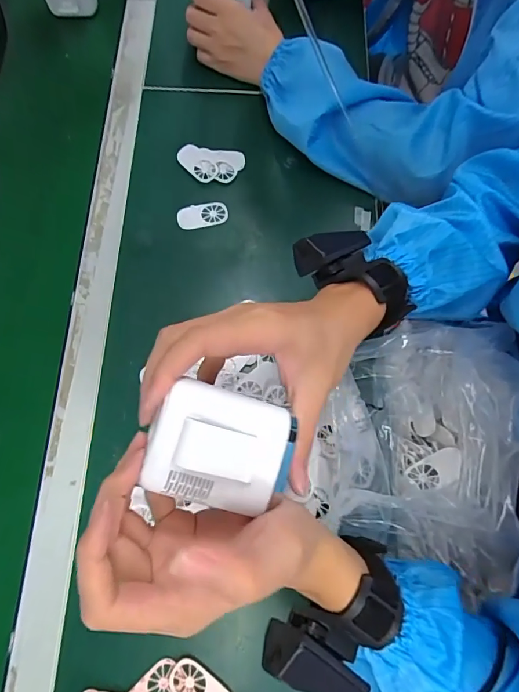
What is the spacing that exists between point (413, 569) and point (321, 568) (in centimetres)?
8.3

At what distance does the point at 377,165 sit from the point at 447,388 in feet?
0.845

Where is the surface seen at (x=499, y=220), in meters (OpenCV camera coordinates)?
(0.201, -0.107, 0.369)

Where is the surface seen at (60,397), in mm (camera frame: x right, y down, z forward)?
(-206, 52, 423)

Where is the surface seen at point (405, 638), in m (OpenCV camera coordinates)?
(0.087, 0.176, 0.273)

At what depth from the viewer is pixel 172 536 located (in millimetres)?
251

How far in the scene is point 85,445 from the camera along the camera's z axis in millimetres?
416

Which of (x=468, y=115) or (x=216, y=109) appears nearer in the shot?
(x=468, y=115)

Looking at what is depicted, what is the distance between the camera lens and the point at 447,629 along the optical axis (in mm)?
272

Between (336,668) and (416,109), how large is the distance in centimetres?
51.4

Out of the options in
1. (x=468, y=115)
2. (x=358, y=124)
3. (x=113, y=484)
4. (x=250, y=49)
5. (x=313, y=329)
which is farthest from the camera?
(x=250, y=49)

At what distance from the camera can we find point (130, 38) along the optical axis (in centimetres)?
56.8

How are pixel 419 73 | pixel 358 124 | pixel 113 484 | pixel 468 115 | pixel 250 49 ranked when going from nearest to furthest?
pixel 113 484, pixel 468 115, pixel 358 124, pixel 250 49, pixel 419 73

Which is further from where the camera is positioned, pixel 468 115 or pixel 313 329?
pixel 468 115

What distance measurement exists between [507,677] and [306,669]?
138 millimetres

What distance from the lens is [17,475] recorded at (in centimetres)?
47.1

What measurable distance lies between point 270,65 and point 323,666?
582 mm

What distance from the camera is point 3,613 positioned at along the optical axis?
1.327 feet

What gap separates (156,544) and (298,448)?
9.9 centimetres

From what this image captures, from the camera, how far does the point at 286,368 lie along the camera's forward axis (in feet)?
0.885

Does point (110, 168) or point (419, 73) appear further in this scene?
point (419, 73)

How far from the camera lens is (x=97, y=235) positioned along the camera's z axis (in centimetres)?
47.4

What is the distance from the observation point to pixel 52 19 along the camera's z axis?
563mm
